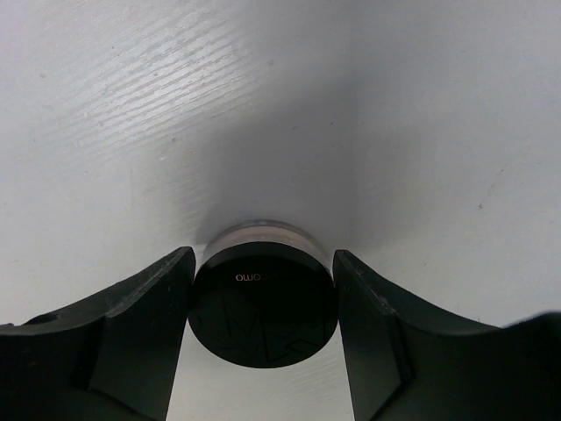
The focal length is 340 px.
Which object, the point at (436, 248) or the point at (144, 84), has more distance to the camera?
Answer: point at (436, 248)
How much distance separates the camera from the round black jar @ (263, 307)? Report lengths in inches. Leave out the unit.
Answer: 5.4
If you measured straight from the round black jar @ (263, 307) to the point at (493, 206) with a ruler, what would you get? Report lengths in inches. Leave out the unit.
Answer: 4.4
Compute the depth of the point at (106, 146) in camera coordinates. Report lengths in inches. Leave out the unit.
Answer: 5.3
Estimate the true distance between the point at (106, 146) and the point at (436, 248). Report lengths in inches. Leave out the unit.
Answer: 5.9
For the log: distance between the point at (396, 105) and the point at (135, 96)? Report lengths in inches. Leave out the unit.
Answer: 3.9
Along the viewing direction, how far away is the point at (396, 105)? Report lengths in inches. Leave out the unit.
Answer: 5.2
Which is closer to where the photo was taken from, the point at (135, 96) or the point at (493, 206)?
Answer: point at (135, 96)
